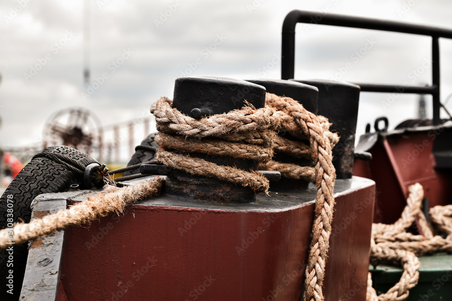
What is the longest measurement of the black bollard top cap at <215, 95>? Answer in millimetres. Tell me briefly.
The longest visible dimension of the black bollard top cap at <215, 95> is 250 millimetres.
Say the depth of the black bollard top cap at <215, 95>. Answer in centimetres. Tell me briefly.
The camera is separated from the black bollard top cap at <215, 95> by 177.0 centimetres.
